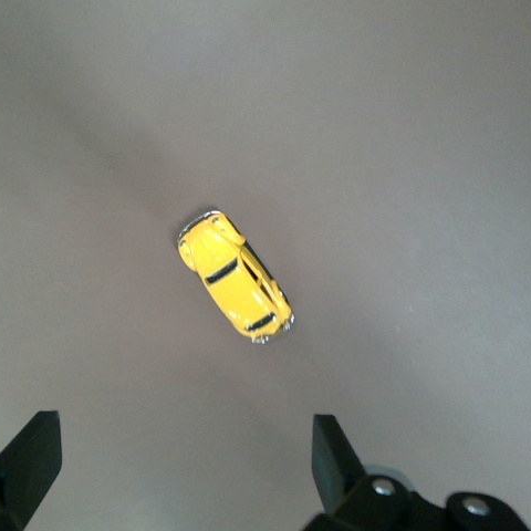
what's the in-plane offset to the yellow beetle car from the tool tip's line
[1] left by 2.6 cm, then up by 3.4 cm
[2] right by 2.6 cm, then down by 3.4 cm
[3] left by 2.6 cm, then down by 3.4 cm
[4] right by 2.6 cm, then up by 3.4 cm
4
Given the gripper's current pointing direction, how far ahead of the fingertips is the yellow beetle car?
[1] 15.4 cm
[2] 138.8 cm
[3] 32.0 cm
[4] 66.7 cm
1
